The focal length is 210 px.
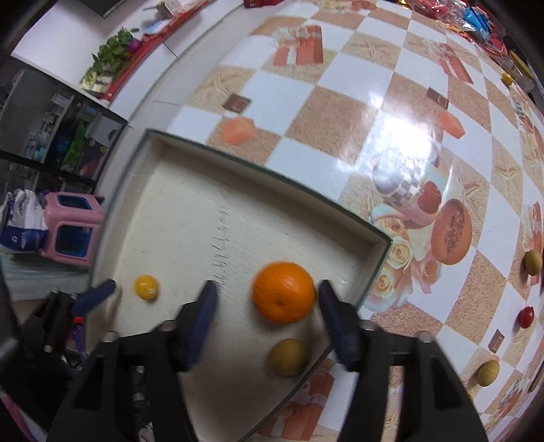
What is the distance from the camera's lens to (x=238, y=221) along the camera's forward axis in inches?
6.09

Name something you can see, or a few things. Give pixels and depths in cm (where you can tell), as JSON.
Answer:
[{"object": "yellow fruit", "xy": [146, 287], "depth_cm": 15.3}, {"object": "tabletop", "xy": [340, 102], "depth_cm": 15.0}, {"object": "olive-yellow fruit", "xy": [288, 358], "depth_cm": 11.6}, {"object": "tray", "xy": [190, 218], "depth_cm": 16.6}, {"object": "red tomato", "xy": [525, 317]}, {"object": "mandarin", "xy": [283, 291], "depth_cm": 11.1}]

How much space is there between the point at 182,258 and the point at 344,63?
24.8cm

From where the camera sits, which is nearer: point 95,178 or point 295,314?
point 295,314

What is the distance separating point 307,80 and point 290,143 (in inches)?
3.02

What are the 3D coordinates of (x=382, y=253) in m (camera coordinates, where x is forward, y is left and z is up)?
(0.102, -0.063, -0.011)

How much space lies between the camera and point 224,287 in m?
0.153

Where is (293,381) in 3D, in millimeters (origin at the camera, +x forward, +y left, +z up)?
(116, -18, -103)

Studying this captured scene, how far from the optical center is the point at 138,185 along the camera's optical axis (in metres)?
0.176

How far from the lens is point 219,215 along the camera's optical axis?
159 mm

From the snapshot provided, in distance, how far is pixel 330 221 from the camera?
13.8cm

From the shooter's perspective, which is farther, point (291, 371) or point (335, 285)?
point (335, 285)

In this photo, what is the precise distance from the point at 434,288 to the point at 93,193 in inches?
64.14

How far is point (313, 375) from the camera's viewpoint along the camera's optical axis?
0.133m

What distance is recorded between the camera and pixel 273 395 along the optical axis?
0.134m

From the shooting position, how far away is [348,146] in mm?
145

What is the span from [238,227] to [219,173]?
0.048m

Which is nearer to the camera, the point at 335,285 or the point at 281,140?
the point at 335,285
